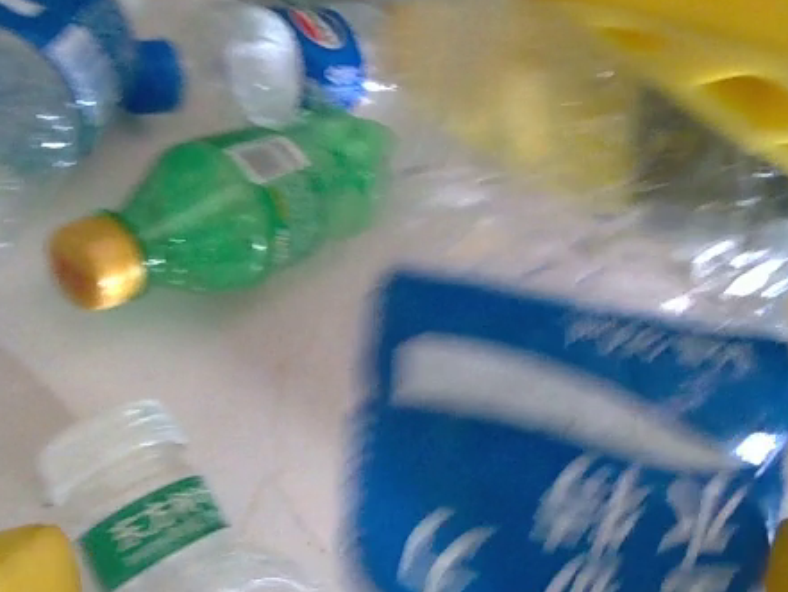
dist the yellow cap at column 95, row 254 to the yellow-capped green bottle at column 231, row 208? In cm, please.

5 cm

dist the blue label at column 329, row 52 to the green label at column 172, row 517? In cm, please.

22 cm

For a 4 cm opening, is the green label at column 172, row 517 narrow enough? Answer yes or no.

Yes

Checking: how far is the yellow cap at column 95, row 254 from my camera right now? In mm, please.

222 mm

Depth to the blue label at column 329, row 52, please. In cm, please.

33 cm

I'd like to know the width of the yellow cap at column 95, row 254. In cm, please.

3 cm

